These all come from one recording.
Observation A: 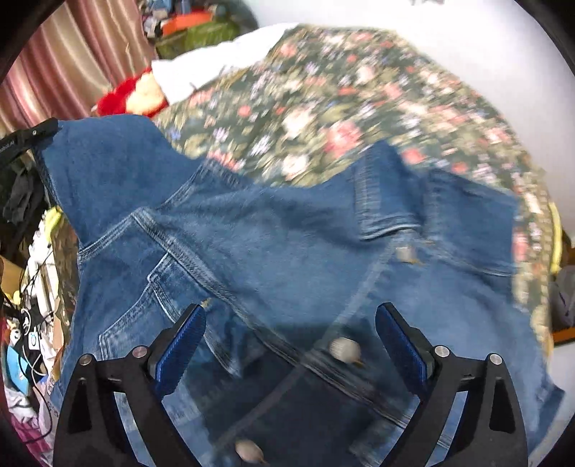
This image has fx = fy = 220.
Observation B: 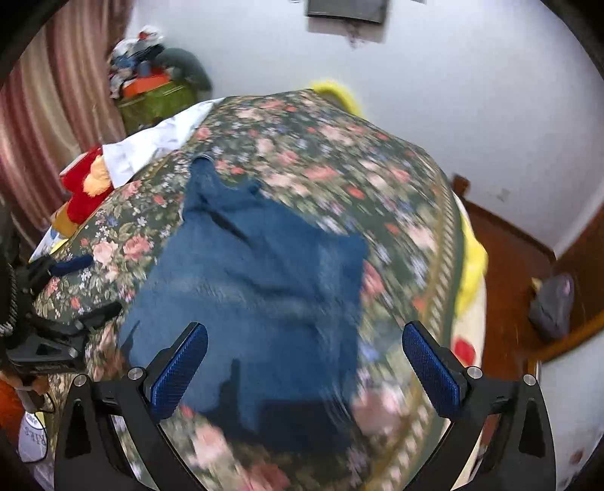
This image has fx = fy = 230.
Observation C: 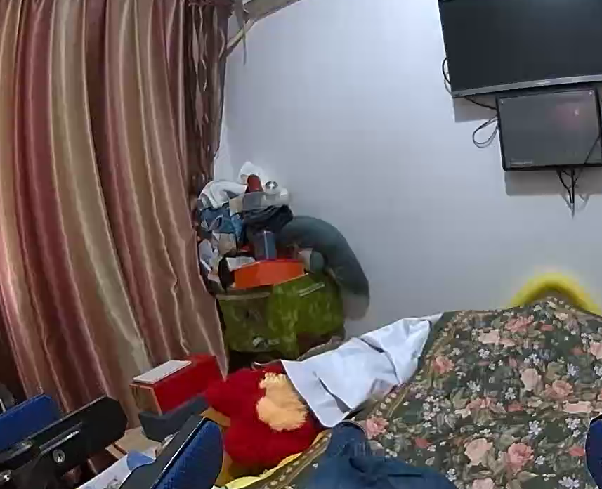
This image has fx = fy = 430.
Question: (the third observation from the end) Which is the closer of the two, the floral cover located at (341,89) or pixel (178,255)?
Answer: Pixel (178,255).

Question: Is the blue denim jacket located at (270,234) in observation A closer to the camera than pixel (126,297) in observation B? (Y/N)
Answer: Y.

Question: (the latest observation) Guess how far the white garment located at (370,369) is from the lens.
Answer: ~90.9 centimeters.

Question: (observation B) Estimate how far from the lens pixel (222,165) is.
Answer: ~48.8 centimeters.

